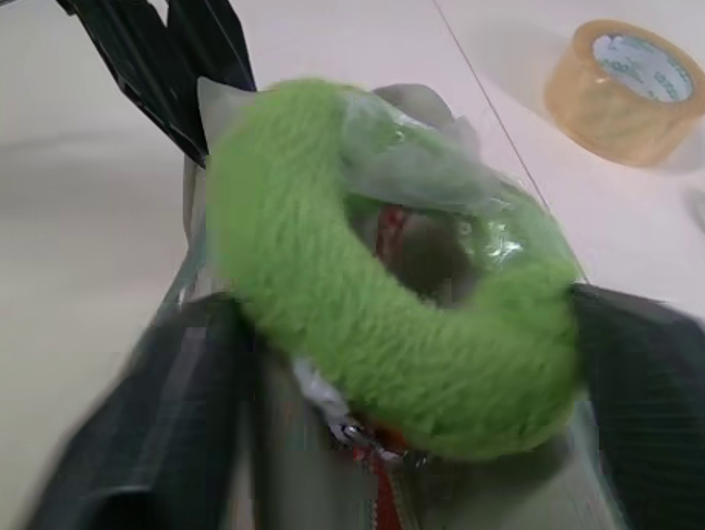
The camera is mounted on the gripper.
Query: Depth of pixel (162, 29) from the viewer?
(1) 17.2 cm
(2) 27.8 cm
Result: (1)
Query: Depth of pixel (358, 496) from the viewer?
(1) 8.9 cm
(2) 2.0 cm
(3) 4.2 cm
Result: (1)
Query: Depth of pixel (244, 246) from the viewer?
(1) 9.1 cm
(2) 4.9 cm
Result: (1)
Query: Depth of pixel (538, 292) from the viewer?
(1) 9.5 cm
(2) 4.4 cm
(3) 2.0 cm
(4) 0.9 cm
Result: (1)
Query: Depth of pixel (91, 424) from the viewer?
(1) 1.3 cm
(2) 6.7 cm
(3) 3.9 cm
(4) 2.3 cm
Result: (2)
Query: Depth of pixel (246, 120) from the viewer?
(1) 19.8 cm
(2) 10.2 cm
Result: (2)
